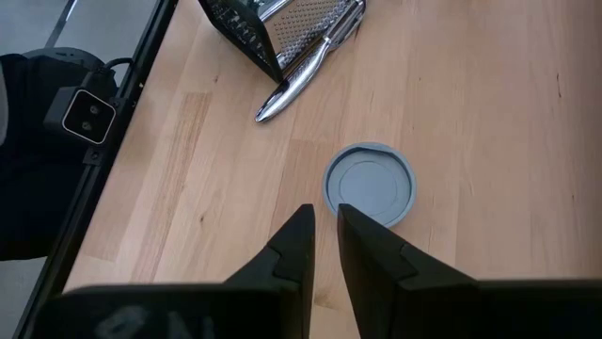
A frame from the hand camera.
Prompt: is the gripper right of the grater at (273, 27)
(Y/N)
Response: Y

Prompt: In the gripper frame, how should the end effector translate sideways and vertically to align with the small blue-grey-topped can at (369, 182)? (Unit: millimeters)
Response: 39 millimeters to the right and 31 millimeters down

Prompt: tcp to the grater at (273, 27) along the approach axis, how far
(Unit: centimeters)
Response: 17.7 centimeters

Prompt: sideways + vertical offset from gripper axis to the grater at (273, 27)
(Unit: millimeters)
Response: 33 millimeters to the left and 76 millimeters up

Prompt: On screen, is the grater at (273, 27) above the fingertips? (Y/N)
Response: Y

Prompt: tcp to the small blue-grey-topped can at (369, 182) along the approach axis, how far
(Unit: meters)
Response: 0.108 meters

